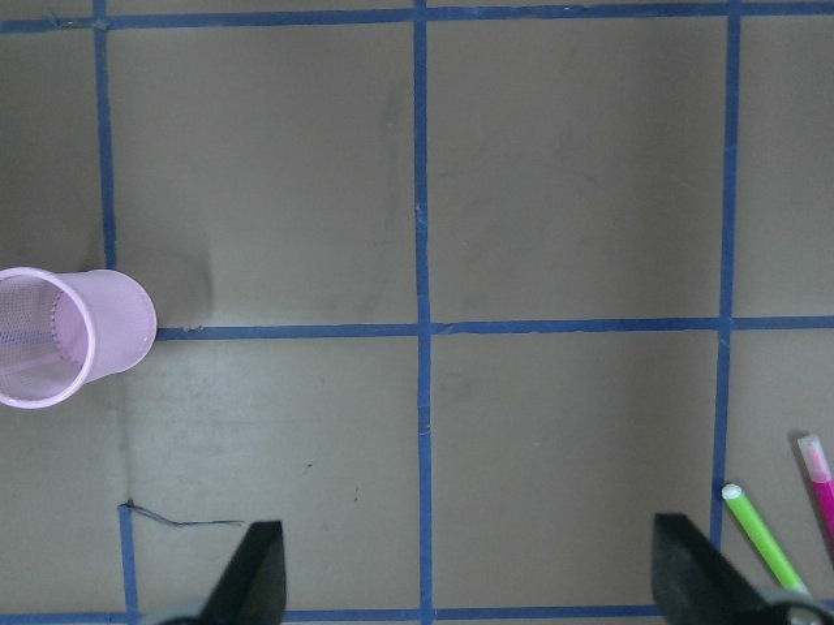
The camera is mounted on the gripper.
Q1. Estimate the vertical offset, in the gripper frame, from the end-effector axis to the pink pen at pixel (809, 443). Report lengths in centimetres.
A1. It's 8.2 cm down.

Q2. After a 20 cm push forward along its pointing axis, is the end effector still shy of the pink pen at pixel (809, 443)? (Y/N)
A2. Y.

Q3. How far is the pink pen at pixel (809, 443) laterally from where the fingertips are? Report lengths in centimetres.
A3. It comes to 30.0 cm to the right.

